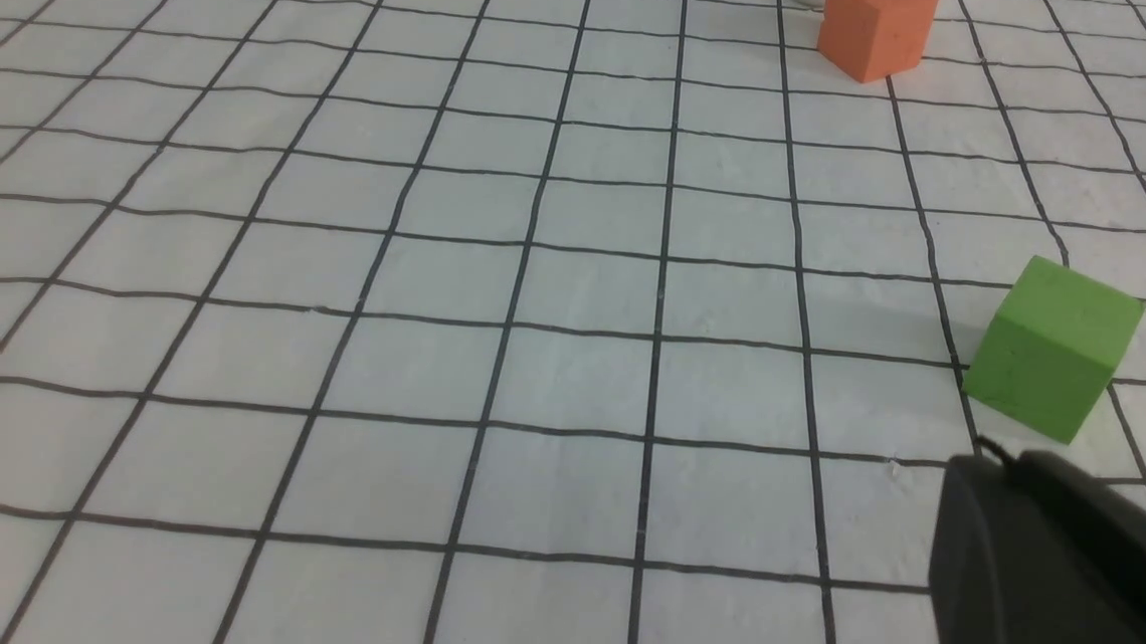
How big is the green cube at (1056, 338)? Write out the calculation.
Real span ≈ 4.9 cm
Opposite edges: (1016, 420), (1088, 276)
Span in the image = √((1088 - 1016)² + (420 - 276)²) = 161 px
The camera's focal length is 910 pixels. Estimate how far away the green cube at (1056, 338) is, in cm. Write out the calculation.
Depth = focal length · real span / span in the image = 910 · 4.9 / 161 = 27.7 cm
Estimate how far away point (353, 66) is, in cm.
40.5
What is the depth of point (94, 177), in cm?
33.8
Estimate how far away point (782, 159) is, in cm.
37.8
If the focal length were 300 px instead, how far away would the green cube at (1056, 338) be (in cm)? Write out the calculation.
Depth = focal length · real span / span in the image = 300 · 4.9 / 161 = 9.1 cm
